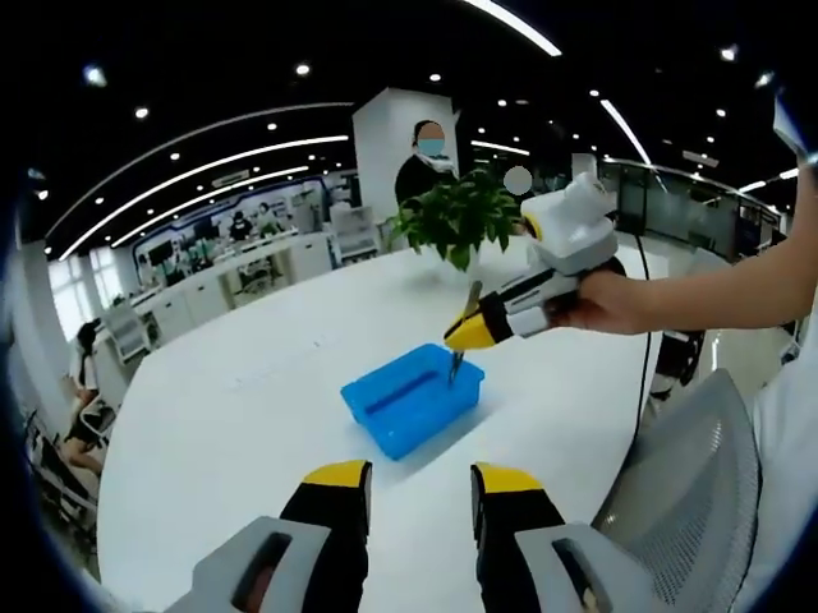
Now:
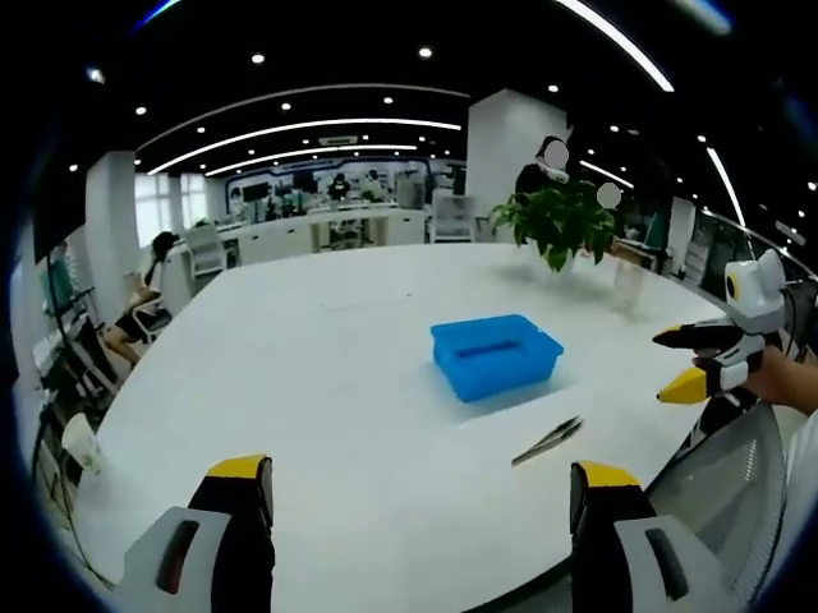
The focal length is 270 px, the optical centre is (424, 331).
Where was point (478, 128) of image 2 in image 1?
[365, 133]
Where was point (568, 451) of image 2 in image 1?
hidden
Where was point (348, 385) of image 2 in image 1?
[282, 470]
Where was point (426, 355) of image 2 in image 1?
[347, 415]
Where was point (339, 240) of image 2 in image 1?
[250, 282]
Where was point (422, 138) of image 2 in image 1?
[312, 156]
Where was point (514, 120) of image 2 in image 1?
[399, 117]
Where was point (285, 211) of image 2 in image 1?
[193, 265]
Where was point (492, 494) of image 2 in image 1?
[449, 547]
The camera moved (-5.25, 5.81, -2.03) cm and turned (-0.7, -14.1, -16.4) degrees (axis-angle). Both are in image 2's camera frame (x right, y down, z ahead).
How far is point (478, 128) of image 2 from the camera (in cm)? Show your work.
Match in image 1: (365, 133)
Lens distortion: too large to triangulate
Depth ~ 280.5 cm
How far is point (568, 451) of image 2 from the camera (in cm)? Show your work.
Match in image 1: hidden, so can't triangulate
Depth ~ 25.8 cm
